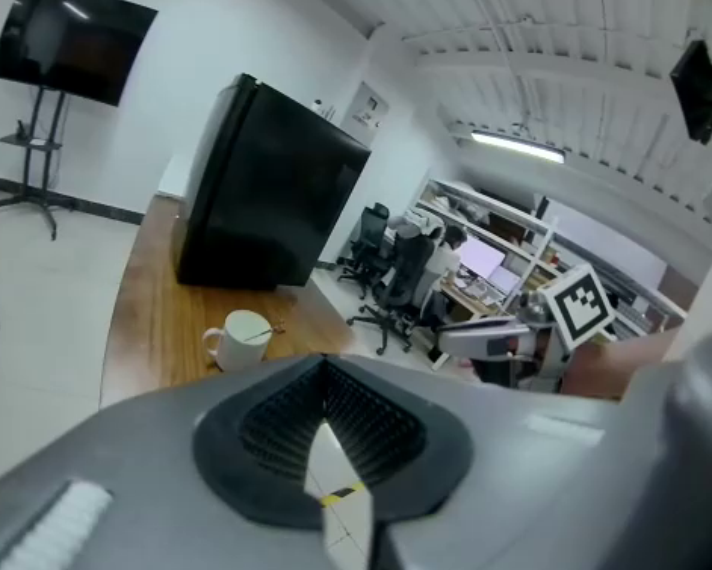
- At which pixel can you see the mug, and how far away, in meters? (Use NOT_FOUND if it's out of view.)
- [236, 339], 0.32 meters
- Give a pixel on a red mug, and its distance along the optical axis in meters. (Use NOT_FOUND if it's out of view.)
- NOT_FOUND
